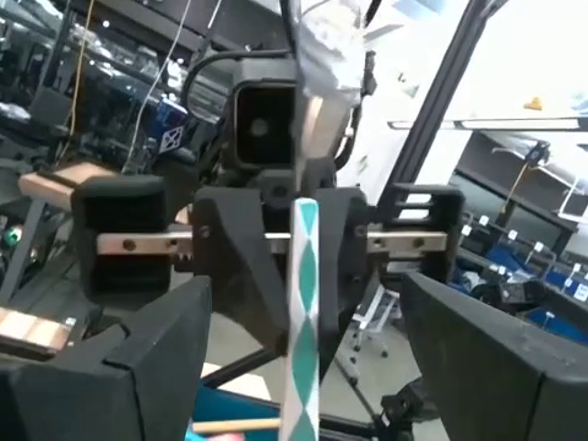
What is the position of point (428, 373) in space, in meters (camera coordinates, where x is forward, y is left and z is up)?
(0.094, -0.031, -0.036)

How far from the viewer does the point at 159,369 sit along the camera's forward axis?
70 mm

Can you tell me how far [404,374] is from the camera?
3724mm

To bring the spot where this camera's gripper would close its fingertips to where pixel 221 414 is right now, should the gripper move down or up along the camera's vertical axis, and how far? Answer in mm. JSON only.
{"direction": "down", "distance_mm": 305}

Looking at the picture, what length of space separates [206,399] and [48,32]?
5190 mm

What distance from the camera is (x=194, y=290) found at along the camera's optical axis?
91 mm

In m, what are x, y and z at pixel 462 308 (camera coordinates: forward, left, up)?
(0.084, -0.035, -0.018)

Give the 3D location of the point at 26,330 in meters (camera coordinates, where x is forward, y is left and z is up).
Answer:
(0.689, 0.486, -0.199)

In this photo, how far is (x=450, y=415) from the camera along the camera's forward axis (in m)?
0.09

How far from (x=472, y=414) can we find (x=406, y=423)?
86.1 cm

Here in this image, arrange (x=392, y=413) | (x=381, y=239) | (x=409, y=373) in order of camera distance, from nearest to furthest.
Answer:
1. (x=381, y=239)
2. (x=392, y=413)
3. (x=409, y=373)

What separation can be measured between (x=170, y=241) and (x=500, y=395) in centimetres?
15.9

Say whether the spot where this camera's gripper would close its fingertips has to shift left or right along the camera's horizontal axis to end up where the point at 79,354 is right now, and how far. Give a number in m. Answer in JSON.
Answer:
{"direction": "left", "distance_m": 0.039}

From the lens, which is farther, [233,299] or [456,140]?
[456,140]

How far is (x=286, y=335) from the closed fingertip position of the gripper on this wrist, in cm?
2.2

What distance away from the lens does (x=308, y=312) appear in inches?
4.84

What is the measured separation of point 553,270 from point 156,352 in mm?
6816

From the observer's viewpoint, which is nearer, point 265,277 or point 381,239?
point 265,277

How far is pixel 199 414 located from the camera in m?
0.65

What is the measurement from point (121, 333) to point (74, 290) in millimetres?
2821

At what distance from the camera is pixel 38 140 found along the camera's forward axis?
14.408 feet

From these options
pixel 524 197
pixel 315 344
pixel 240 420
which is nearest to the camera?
pixel 315 344

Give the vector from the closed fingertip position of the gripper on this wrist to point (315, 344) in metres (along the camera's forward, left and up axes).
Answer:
(0.009, -0.002, -0.017)

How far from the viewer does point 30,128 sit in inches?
168.68

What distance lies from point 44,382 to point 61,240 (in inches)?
135.16

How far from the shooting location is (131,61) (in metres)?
4.71

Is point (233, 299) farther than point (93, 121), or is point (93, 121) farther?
point (93, 121)
